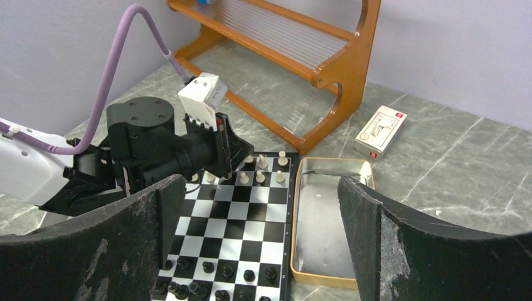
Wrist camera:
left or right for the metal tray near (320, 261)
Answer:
right
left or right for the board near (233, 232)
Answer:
left
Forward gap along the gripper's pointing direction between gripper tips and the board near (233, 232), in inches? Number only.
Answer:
3.7
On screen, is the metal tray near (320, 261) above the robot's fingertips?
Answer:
no
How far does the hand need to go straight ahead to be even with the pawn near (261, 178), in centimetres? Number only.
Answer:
19.0
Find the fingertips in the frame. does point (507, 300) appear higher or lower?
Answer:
lower
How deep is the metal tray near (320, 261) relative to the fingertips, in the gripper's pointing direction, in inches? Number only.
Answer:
2.0
